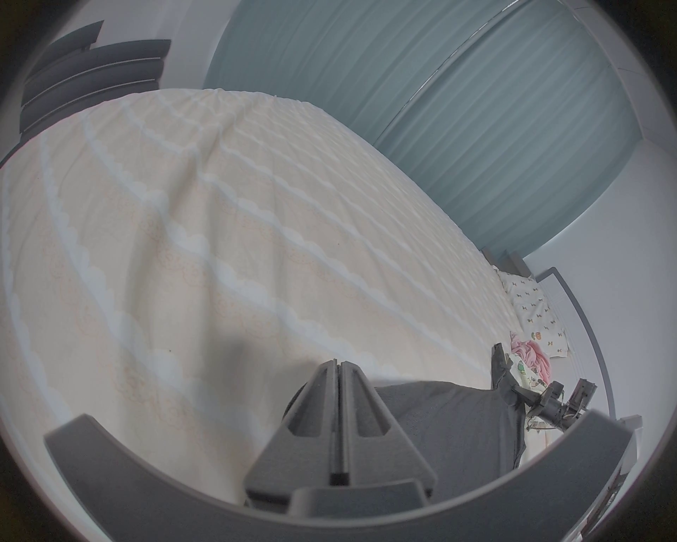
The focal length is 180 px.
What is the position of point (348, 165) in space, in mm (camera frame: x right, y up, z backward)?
(27, 266, -422)

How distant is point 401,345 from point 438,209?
3.101 ft

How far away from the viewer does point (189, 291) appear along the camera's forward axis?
10.2 centimetres

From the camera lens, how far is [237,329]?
110 mm

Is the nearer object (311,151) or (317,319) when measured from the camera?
(317,319)

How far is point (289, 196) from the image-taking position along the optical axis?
0.728 ft

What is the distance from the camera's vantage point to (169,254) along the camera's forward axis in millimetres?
104

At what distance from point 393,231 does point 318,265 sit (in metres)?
0.210

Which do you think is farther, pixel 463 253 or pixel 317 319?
pixel 463 253

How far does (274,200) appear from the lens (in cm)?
20.1

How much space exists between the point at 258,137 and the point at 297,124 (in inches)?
9.09

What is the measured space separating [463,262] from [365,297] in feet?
1.849

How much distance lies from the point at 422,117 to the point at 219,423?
5.056 ft

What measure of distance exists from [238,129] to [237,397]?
40.0 cm

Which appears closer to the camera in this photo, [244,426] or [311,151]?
[244,426]

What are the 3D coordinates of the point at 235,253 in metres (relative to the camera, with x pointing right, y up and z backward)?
(-0.084, 0.015, -0.138)

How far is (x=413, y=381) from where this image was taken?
170mm

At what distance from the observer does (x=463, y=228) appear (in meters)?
1.342

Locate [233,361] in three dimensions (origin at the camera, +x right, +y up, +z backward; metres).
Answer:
(-0.065, -0.057, -0.098)

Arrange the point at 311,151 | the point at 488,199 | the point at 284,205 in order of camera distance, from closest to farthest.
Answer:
1. the point at 284,205
2. the point at 311,151
3. the point at 488,199

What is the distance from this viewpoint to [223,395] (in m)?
0.084

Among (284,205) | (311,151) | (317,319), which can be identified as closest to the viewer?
(317,319)

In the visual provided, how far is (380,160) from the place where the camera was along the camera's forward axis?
723 millimetres
